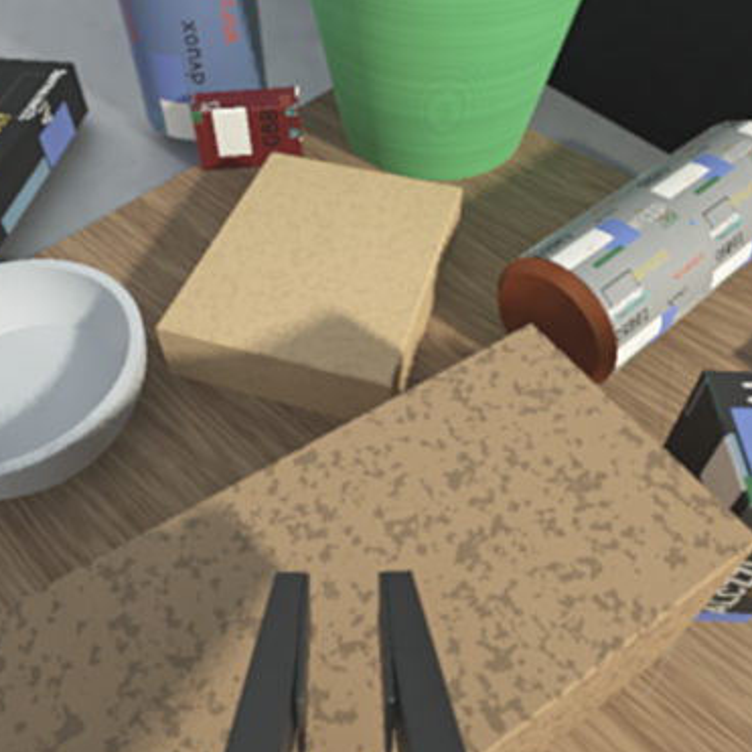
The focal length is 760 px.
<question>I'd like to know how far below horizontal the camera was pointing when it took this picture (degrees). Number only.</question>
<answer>53</answer>
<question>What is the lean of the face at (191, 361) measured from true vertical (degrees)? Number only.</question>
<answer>0</answer>
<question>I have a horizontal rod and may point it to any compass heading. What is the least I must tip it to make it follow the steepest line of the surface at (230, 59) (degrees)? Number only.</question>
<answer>90</answer>
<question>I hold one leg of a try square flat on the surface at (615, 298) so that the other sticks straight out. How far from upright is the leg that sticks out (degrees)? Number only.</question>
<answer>37</answer>
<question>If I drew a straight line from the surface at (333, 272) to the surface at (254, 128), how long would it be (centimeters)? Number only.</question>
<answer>11</answer>
